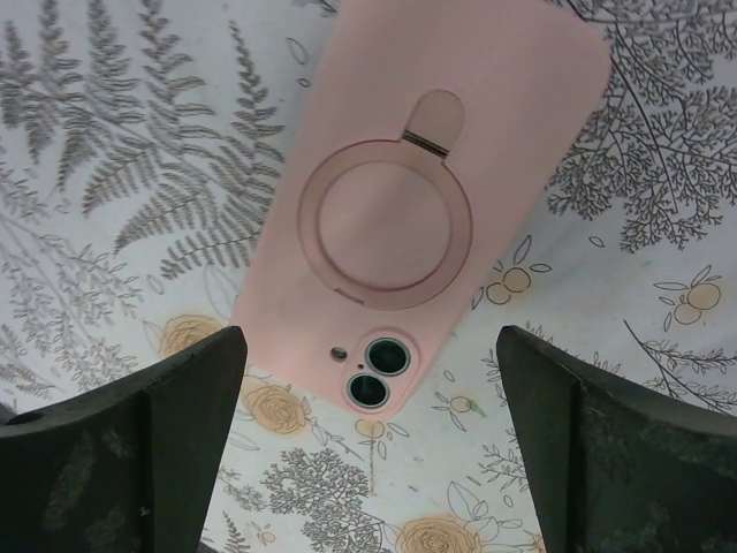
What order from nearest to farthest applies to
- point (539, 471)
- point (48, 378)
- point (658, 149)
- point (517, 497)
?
point (539, 471)
point (658, 149)
point (517, 497)
point (48, 378)

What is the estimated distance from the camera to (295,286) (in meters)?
0.163

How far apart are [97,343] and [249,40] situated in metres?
0.151

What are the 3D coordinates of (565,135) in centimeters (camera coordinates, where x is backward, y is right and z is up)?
(-13.5, 5.8, 4.4)

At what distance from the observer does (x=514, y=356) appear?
0.134 metres

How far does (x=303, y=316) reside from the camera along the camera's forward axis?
0.168m

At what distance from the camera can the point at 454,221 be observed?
0.151m

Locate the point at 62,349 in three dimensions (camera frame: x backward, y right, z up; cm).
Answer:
(-21.1, -14.7, -3.2)

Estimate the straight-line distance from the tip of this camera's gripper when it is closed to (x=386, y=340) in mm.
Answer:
16

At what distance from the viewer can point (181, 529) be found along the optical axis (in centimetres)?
10.3

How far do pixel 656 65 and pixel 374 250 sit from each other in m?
0.098

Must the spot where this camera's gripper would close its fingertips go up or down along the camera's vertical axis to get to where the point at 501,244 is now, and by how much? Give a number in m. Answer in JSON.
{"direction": "up", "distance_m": 0.032}

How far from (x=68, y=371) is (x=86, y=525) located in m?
0.177

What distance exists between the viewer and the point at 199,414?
113mm

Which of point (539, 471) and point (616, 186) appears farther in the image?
point (616, 186)

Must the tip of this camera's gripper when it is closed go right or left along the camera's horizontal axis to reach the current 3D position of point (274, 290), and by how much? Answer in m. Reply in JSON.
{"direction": "left", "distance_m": 0.035}

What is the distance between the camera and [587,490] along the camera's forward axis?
0.286ft

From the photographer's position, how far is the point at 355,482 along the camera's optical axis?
213 millimetres

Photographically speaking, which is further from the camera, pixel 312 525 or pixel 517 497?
pixel 312 525

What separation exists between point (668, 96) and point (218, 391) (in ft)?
0.502

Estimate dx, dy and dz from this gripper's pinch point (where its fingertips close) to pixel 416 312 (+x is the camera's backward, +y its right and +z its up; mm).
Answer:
(-12, 17, 8)

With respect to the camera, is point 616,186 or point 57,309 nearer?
point 616,186

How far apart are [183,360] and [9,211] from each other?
13.4 cm

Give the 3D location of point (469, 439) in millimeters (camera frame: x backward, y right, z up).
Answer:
(-191, 41, -67)

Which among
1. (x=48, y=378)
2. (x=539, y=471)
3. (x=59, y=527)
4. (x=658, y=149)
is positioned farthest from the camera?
(x=48, y=378)

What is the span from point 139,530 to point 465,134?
0.429ft

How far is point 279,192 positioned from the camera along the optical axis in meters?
0.156
